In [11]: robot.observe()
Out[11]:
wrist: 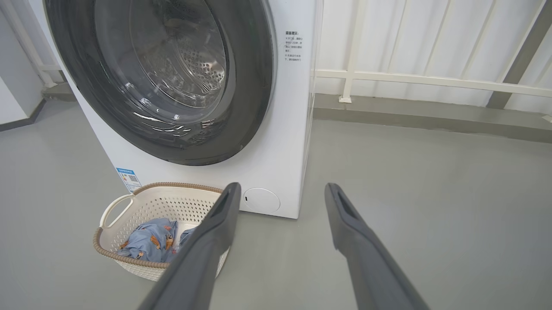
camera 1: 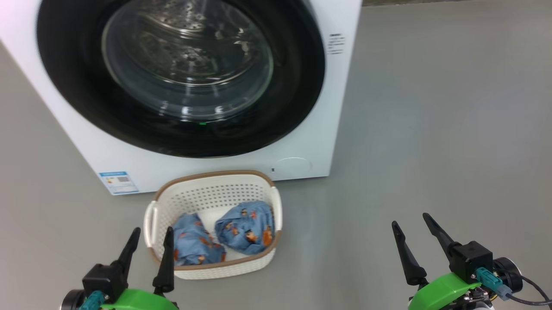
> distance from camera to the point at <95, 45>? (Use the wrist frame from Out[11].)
16.5 inches.
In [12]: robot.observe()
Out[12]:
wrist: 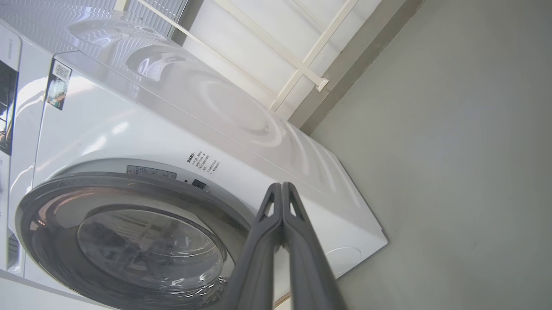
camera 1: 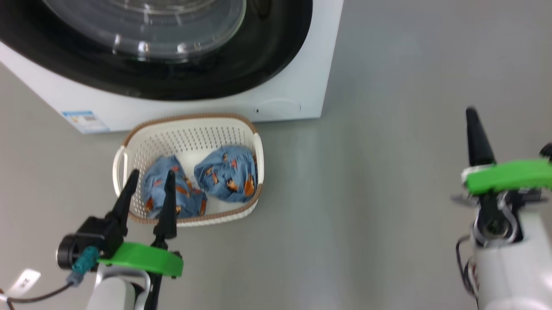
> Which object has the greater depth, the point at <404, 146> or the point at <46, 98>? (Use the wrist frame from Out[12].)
The point at <404, 146>.
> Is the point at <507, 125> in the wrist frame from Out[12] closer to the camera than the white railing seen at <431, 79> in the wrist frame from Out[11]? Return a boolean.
True
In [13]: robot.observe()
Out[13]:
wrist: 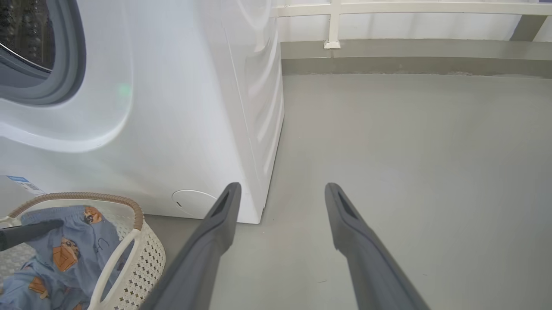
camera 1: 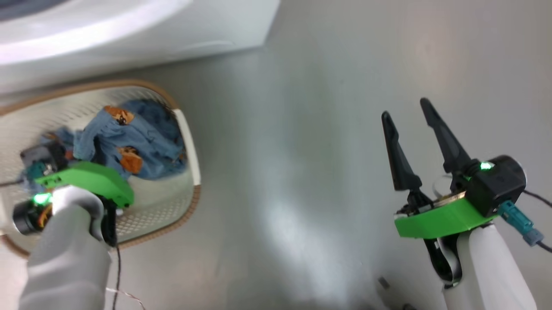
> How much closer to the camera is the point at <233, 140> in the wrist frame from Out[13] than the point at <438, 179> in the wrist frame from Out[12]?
9.1 inches.
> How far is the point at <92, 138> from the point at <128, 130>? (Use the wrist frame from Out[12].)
2.2 inches.
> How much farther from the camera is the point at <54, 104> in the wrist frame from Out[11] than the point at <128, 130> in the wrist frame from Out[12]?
44.9 inches.
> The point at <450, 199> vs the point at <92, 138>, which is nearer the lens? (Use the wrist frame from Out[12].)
The point at <92, 138>.
